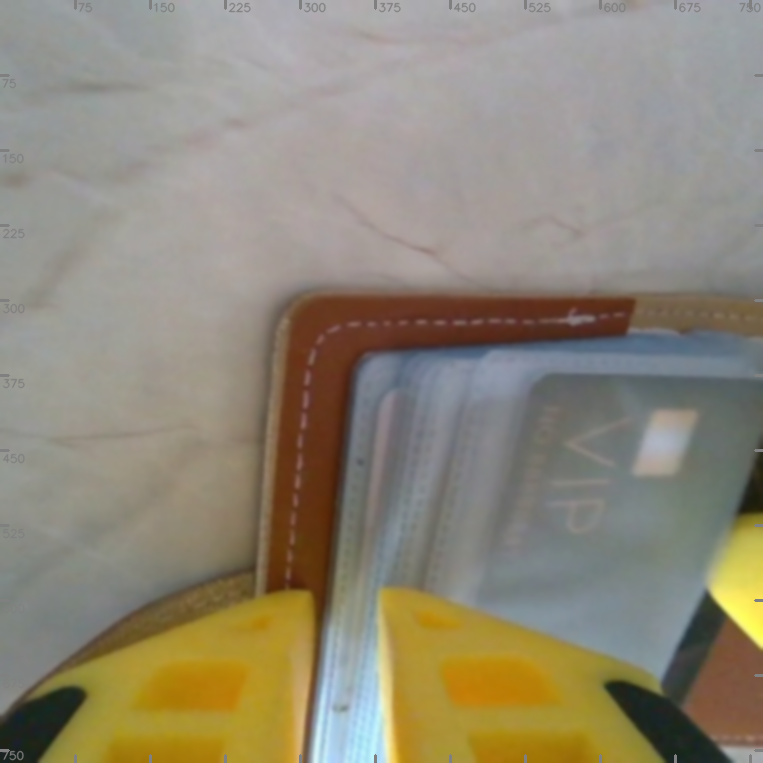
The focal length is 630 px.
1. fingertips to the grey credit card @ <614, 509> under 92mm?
yep
